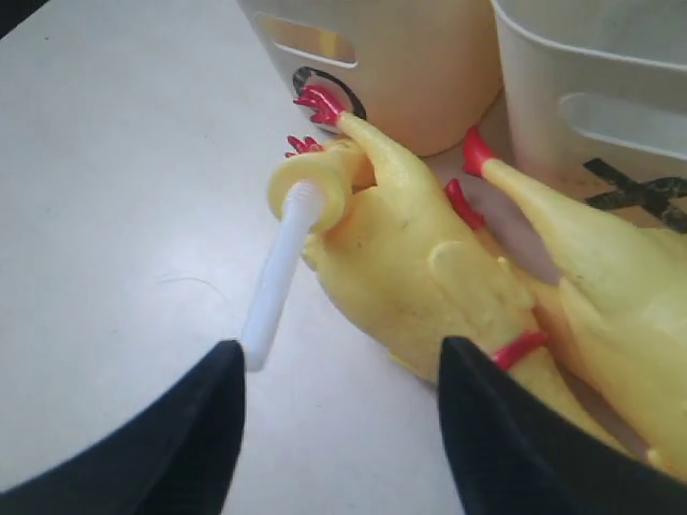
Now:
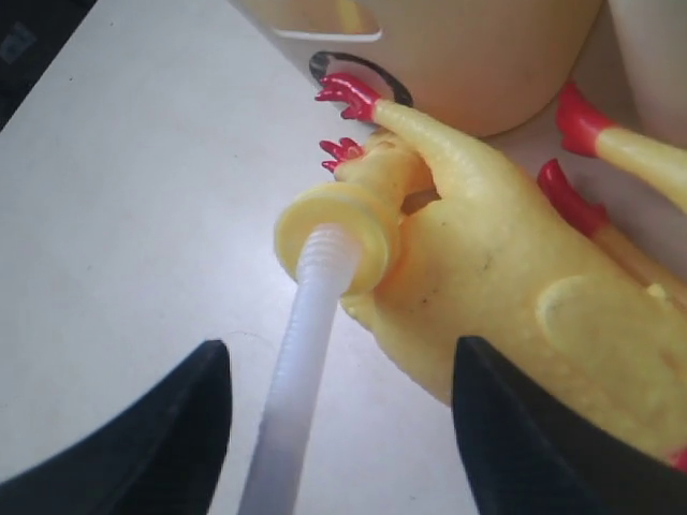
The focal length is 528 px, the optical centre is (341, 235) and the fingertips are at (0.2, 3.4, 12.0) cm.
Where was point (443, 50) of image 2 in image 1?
[396, 85]
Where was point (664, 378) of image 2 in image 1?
[495, 306]
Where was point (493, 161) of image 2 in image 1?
[417, 165]
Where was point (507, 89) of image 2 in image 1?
[432, 124]
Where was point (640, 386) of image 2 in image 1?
[481, 310]
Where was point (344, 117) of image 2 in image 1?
[312, 120]
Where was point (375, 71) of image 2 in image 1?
[343, 90]
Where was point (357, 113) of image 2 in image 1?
[325, 118]
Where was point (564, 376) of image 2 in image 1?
[439, 300]
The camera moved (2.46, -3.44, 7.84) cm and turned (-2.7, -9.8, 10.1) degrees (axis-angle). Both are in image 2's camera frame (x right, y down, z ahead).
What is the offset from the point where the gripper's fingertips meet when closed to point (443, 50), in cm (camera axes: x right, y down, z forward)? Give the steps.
In image 1: (396, 85)
Lens distortion: small
Corrected for the turn = (396, 85) rotated by (2.7, 9.8, -10.1) degrees = (460, 37)
Shift in x = 460 − 443 = 17 px
Pixels from centre = 460 − 341 = 119 px
Depth = (focal length × move right − pixels from centre × move ahead) ÷ shift = (528 × 2.46 − 119 × 7.84) ÷ 17 = (1298.88 − 932.96) ÷ 17 = 365.92 ÷ 17 = 21.5 cm
Right of the camera = (x − centre x) × depth ÷ focal length = (443 − 341) × 21.5 ÷ 528 = 4.2 cm
Down from the camera = (y − centre y) × depth ÷ focal length = (50 − 235) × 21.5 ÷ 528 = -7.5 cm
From the fingertips = (right, down, depth) − fingertips = (4.2, -7.5, 21.5) − (0.2, 3.4, 12.0) = (4.0, -10.9, 9.5) cm
Would the fingertips close on that exact spot? no
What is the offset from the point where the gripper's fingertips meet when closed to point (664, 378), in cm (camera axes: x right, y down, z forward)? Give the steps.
In image 1: (495, 306)
Lens distortion: small
Corrected for the turn = (495, 306) rotated by (2.7, 9.8, -10.1) degrees = (607, 247)
Shift in y = 247 − 378 = -131 px
Pixels from centre = 247 − 235 = 12 px
Depth = (focal length × move down − pixels from centre × move ahead) ÷ shift = (528 × (-3.44) − 12 × 7.84) ÷ (-131) = (-1816.32 − 94.08) ÷ (-131) = -1910.4 ÷ (-131) = 14.6 cm
Right of the camera = (x − centre x) × depth ÷ focal length = (664 − 341) × 14.6 ÷ 528 = 8.9 cm
Down from the camera = (y − centre y) × depth ÷ focal length = (378 − 235) × 14.6 ÷ 528 = 4.0 cm
From the fingertips = (right, down, depth) − fingertips = (8.9, 4.0, 14.6) − (0.2, 3.4, 12.0) = (8.7, 0.6, 2.6) cm
Would the fingertips close on that exact spot? no
